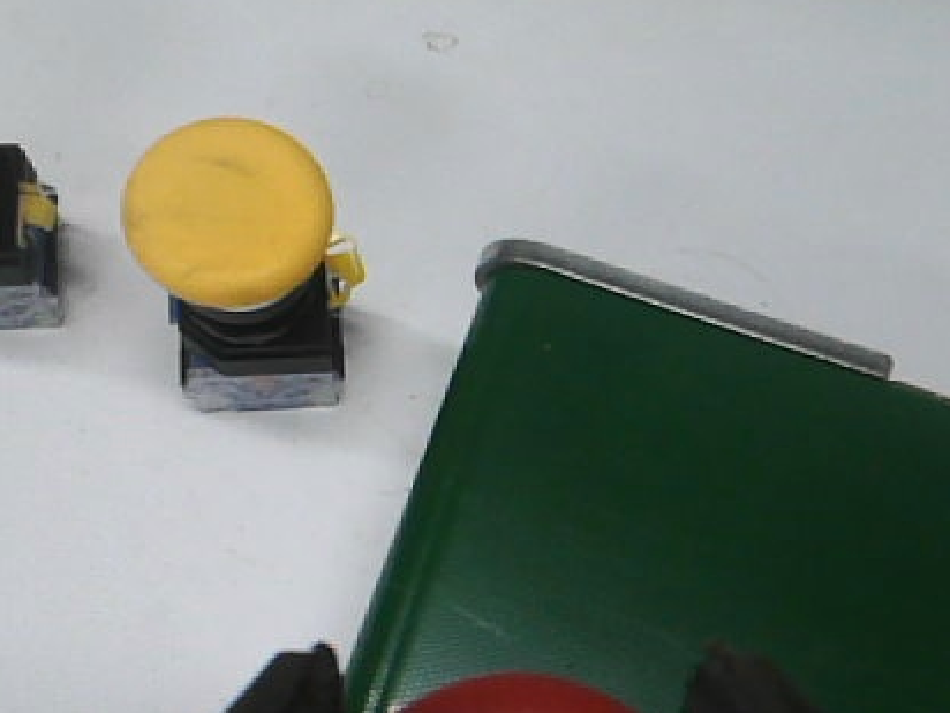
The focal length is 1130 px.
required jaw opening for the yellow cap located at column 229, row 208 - 3.8 centimetres
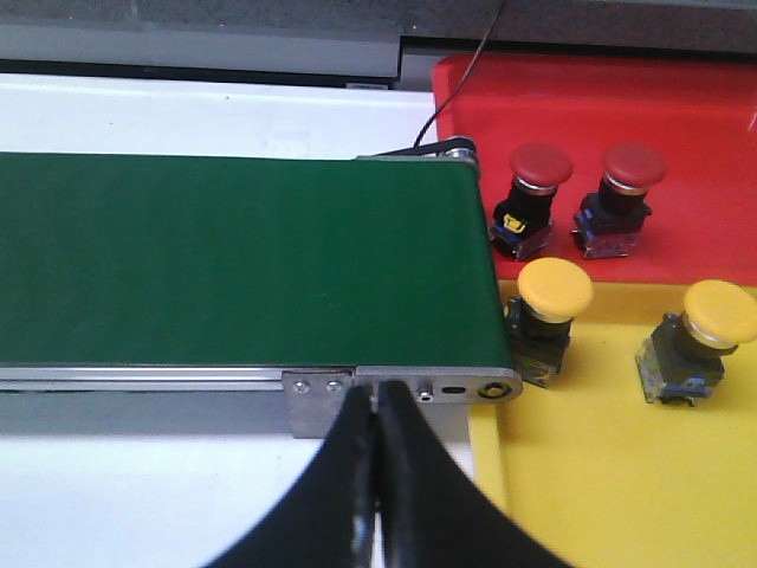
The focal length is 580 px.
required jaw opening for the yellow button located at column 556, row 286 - 3.5 centimetres
